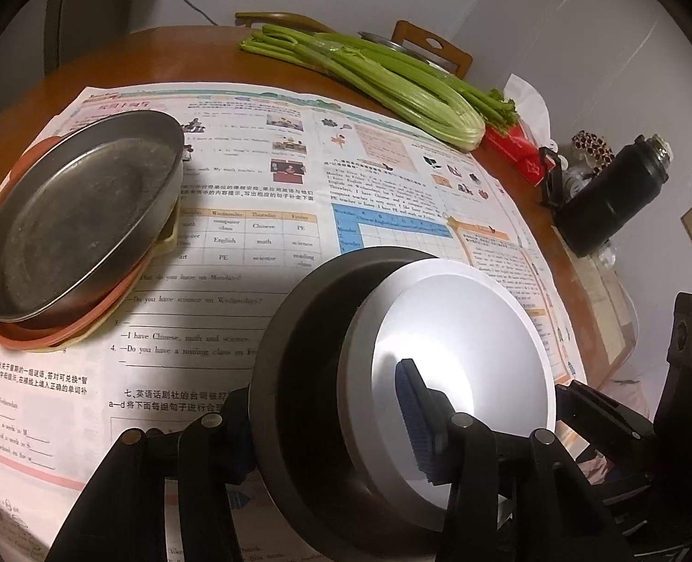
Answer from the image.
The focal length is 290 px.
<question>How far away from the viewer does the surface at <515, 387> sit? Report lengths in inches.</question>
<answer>Estimated at 4.7 inches.</answer>
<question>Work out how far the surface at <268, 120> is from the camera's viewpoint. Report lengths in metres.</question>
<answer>I'd estimate 0.223 metres.</answer>
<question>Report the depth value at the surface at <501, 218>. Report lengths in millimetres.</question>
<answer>Close to 302 millimetres.</answer>
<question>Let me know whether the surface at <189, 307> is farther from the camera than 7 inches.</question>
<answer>no</answer>
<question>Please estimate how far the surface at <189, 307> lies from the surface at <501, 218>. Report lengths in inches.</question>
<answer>13.0 inches</answer>
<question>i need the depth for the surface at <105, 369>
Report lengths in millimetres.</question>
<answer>It's roughly 91 millimetres from the lens.</answer>
